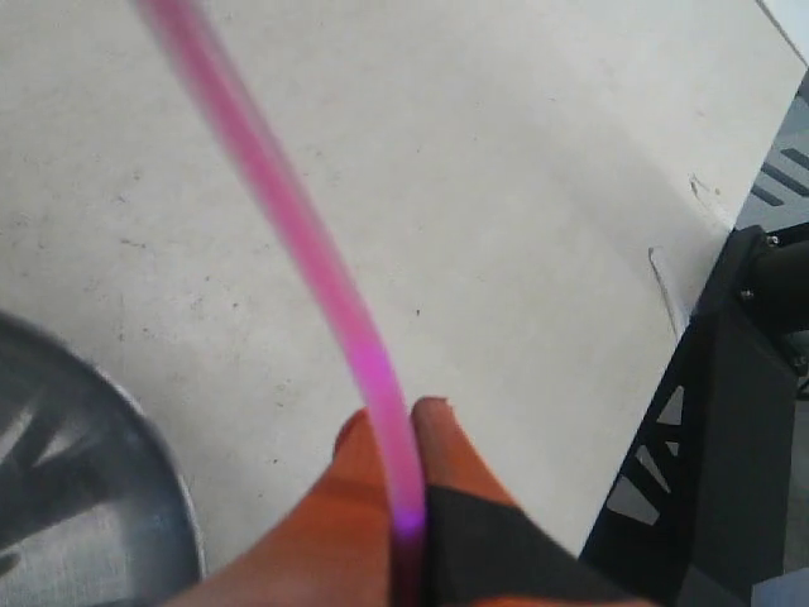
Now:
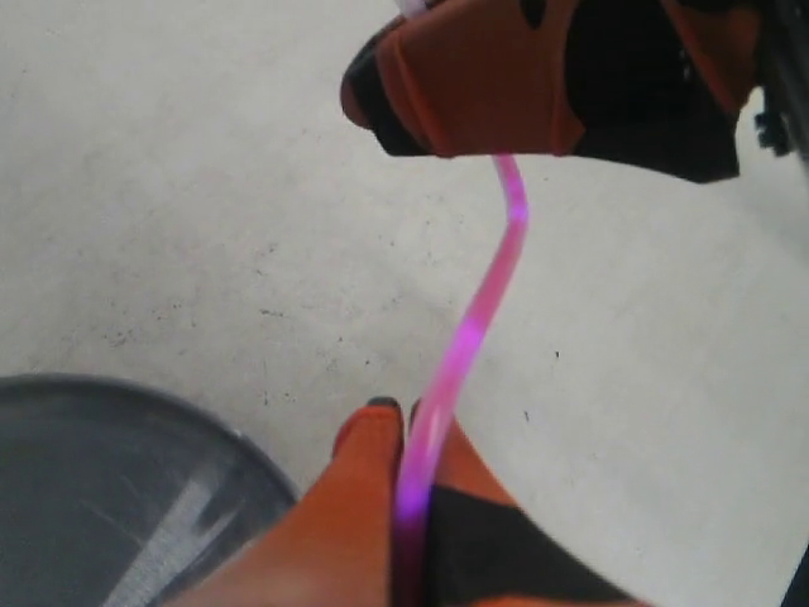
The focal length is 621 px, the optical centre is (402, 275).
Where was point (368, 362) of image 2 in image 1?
[235, 304]
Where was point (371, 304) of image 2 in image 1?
[241, 246]
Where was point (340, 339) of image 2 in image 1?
[207, 278]
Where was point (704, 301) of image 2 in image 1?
[540, 277]
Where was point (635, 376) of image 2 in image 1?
[481, 337]
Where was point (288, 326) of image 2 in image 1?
[151, 260]
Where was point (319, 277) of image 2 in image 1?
[188, 213]
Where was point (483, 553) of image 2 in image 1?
on the gripper
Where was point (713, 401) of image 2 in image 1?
[541, 363]
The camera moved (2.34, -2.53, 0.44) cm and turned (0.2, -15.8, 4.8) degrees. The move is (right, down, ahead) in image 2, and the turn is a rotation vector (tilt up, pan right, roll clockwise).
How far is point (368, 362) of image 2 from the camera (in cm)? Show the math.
Match in image 1: (235, 304)
Lens distortion: small
With the camera's turn undone = (235, 304) rotated by (-0.2, 15.8, -4.8) degrees = (413, 312)
Parallax in y = 312 − 362 = -50 px
Pixels from centre = 312 − 275 = 37 px
Depth = (focal length × move down − pixels from centre × move ahead) ÷ parallax = (621 × (-2.53) − 37 × 0.44) ÷ (-50) = (-1571.13 − 16.28) ÷ (-50) = -1587.41 ÷ (-50) = 31.7 cm
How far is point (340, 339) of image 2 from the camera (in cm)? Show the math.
Match in image 1: (207, 278)
Lens distortion: small
With the camera's turn undone = (207, 278) rotated by (-0.2, 15.8, -4.8) degrees = (385, 289)
Parallax in y = 289 − 339 = -50 px
Pixels from centre = 289 − 275 = 14 px
Depth = (focal length × move down − pixels from centre × move ahead) ÷ parallax = (621 × (-2.53) − 14 × 0.44) ÷ (-50) = (-1571.13 − 6.16) ÷ (-50) = -1577.29 ÷ (-50) = 31.5 cm
